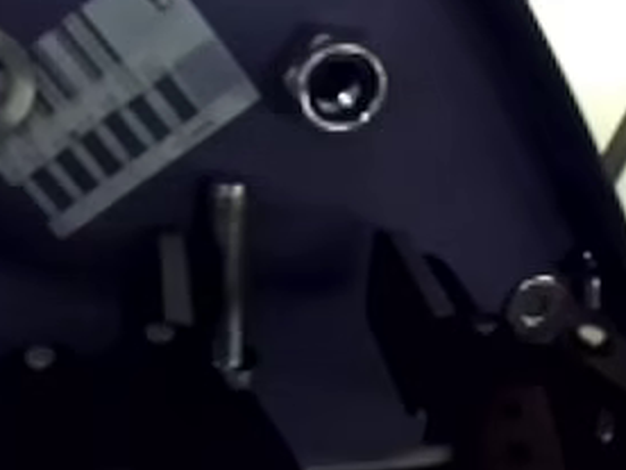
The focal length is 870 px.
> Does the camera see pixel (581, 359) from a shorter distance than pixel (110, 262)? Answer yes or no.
Yes.
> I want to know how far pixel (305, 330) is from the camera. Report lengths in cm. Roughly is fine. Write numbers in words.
Twenty centimetres.
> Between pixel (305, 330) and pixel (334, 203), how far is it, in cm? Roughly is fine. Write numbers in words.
Three centimetres.
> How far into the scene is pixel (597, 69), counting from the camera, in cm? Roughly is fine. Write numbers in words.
Twenty centimetres.
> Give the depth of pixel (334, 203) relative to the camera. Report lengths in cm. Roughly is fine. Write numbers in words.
Nineteen centimetres.
